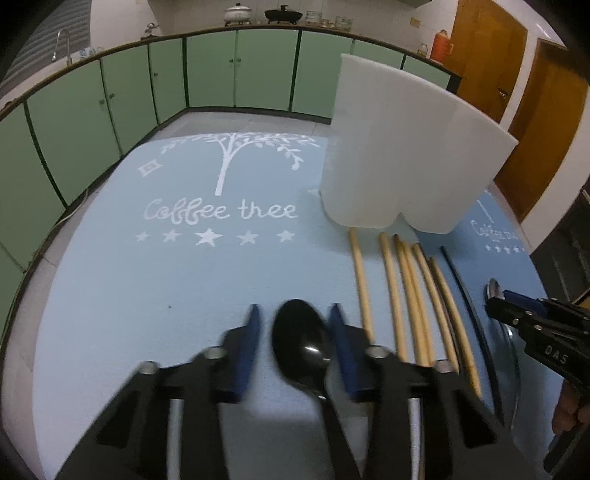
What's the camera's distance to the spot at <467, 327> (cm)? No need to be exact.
13 centimeters
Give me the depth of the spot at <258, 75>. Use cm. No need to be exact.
131 centimeters
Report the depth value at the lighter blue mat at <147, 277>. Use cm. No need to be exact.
13 centimeters
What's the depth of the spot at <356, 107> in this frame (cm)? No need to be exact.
11 centimeters
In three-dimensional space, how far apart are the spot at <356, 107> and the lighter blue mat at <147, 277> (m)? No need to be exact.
0.17 meters
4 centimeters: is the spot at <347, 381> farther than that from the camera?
yes
